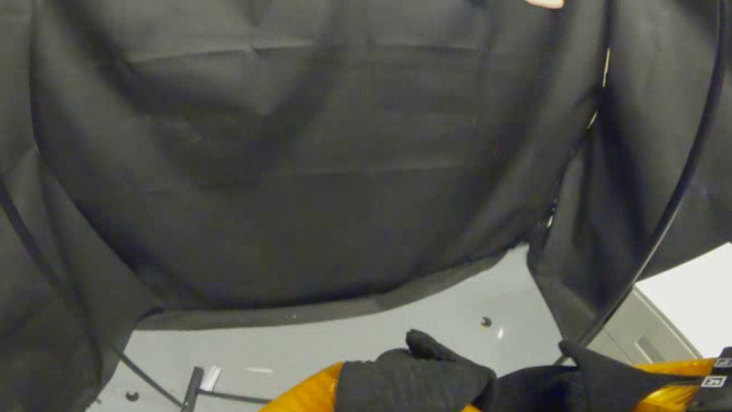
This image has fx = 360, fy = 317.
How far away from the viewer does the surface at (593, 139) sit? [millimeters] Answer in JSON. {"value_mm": 985}
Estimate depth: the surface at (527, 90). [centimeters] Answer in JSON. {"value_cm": 85.0}
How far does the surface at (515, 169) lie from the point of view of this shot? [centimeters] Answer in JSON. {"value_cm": 100.4}
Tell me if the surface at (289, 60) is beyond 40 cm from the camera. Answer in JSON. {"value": true}
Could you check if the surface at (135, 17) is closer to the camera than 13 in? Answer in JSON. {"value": false}
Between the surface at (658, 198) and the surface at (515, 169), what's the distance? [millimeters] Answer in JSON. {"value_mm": 496}
